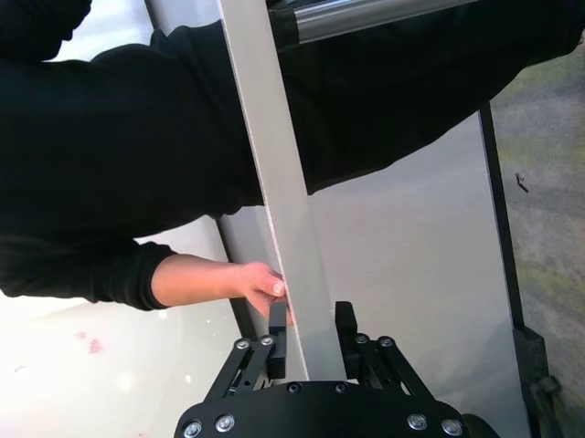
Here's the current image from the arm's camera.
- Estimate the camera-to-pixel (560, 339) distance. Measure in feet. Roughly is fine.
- 4 feet
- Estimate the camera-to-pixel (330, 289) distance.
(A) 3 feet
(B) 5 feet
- (B)
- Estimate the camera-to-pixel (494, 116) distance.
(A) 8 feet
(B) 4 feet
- (B)
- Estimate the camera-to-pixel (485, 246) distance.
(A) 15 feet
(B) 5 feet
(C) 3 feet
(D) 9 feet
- (B)
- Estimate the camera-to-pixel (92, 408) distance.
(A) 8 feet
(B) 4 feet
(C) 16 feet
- (B)
